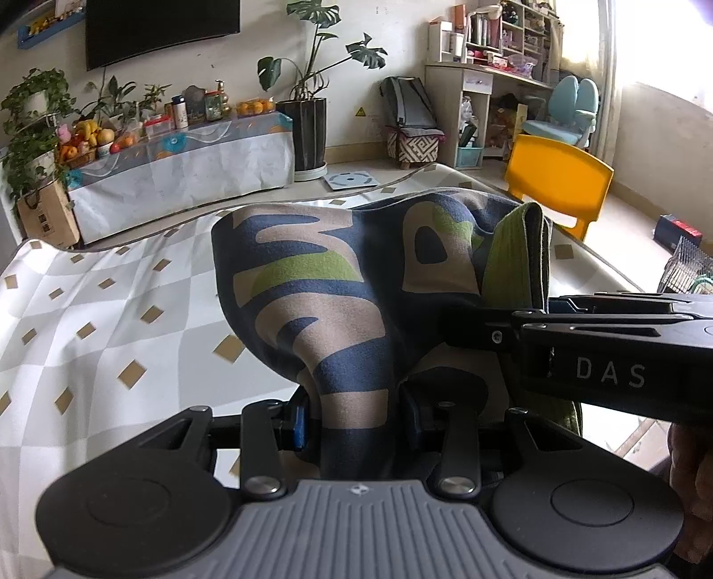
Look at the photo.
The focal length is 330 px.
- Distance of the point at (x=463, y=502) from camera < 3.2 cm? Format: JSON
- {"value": false}
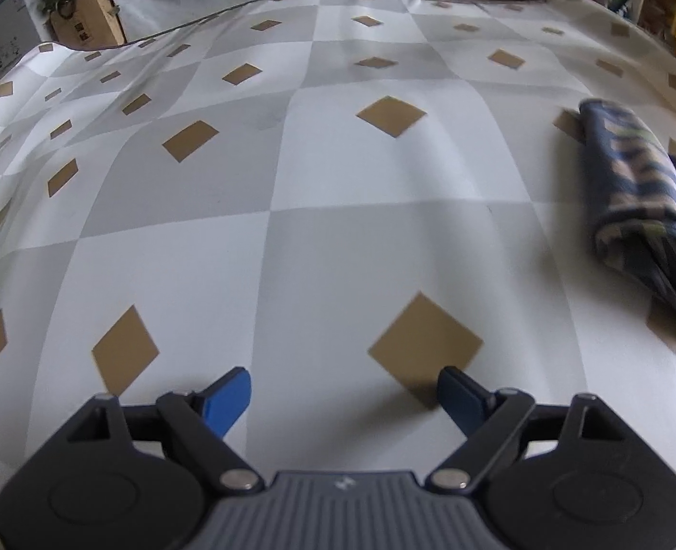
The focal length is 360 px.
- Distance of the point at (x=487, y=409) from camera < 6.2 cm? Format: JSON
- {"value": false}
